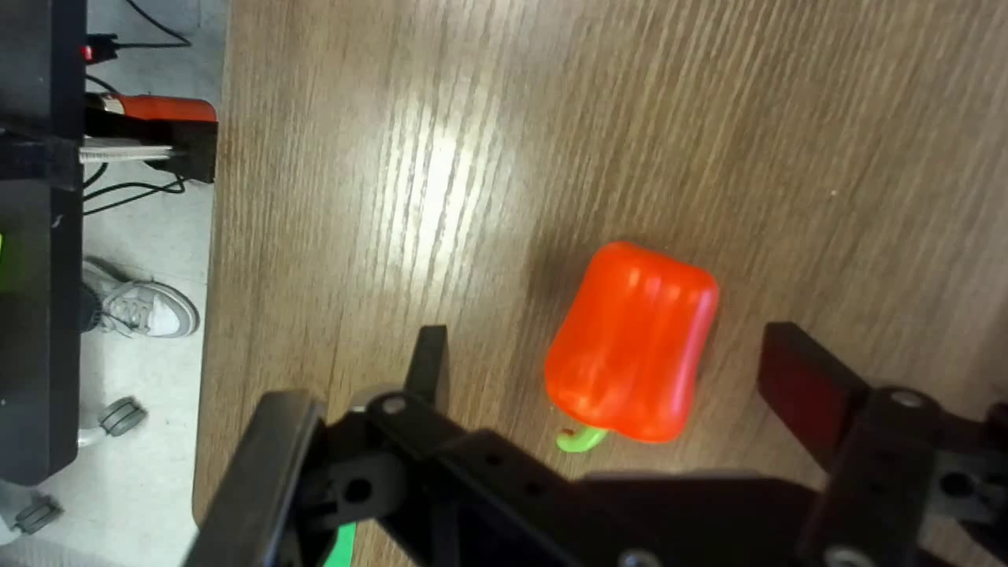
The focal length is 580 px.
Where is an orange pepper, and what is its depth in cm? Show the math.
Position in the image: (629, 347)
Edges: (555, 336), (696, 373)
Span in the image = sqrt((696 - 555)^2 + (373 - 336)^2) = 146 px
Real span: about 4.3 cm
Depth = focal length * real span / span in the image = 580 * 4.3 / 146 = 17.1 cm
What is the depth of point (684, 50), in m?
0.194
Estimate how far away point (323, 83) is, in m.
0.213
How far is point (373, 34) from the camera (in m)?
0.207
